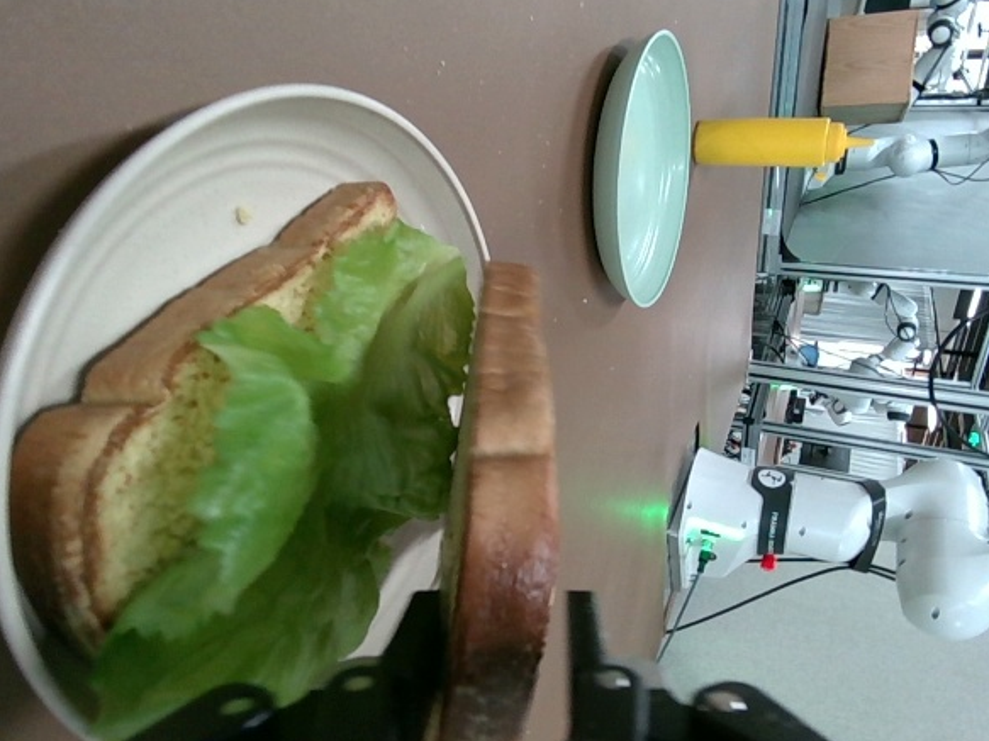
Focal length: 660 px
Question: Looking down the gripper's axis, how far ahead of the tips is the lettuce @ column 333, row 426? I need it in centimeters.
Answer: 2.5 centimeters from the fingertips.

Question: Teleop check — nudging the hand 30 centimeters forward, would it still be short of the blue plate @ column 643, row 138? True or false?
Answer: True

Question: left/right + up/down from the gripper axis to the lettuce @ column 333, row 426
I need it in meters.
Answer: It's 0.050 meters left and 0.047 meters up.

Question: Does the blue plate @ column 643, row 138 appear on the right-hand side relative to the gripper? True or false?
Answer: True

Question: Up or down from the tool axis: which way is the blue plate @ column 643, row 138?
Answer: Go up.

